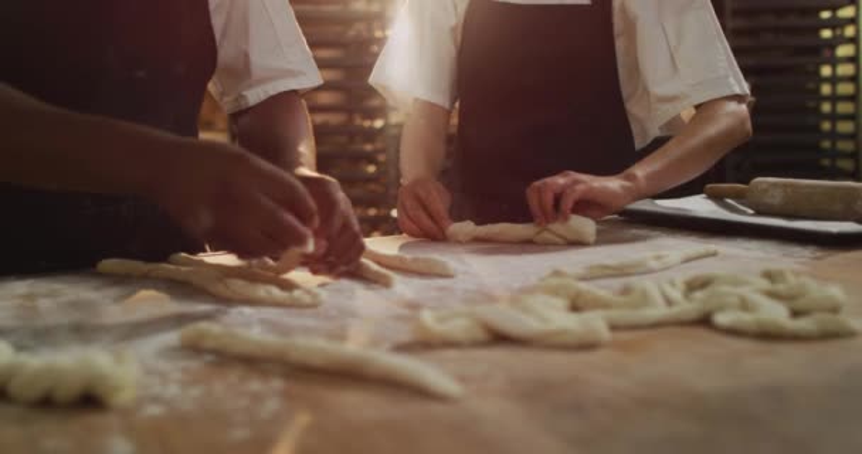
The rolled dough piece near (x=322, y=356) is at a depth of 109.3 centimeters.
